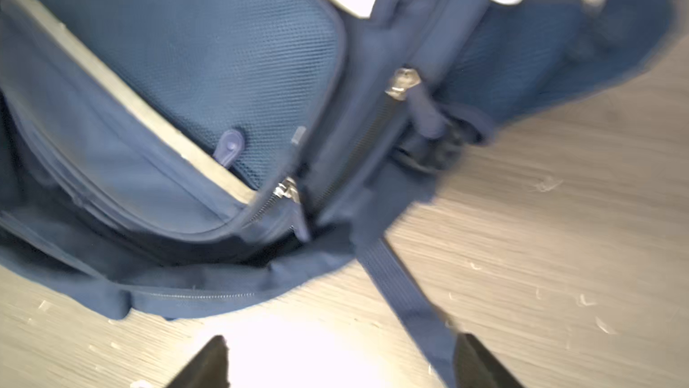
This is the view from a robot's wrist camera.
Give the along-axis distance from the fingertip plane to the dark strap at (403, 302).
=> 9.0 cm ahead.
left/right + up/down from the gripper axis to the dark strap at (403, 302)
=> It's 3.5 cm to the right and 8.1 cm down.
